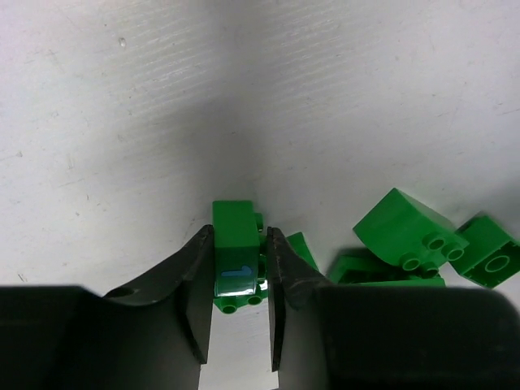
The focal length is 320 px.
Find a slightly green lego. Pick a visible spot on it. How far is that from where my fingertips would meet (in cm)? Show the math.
Where the fingertips would meet: pixel (242, 234), depth ~ 14.9 cm
Slightly green lego: pixel (237, 225), depth ~ 14.1 cm
Forward = object depth - fingertip depth = 14.1 - 14.9 = -0.8 cm
Right of the fingertips ~ -0.2 cm
Down from the fingertips ~ -0.5 cm
Distance = sqrt(forward**2 + right**2 + down**2) = sqrt((-0.8)**2 + (-0.2)**2 + (-0.5)**2) = 1.0 cm
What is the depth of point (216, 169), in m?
0.143
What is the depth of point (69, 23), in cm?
10.3
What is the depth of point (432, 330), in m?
0.031
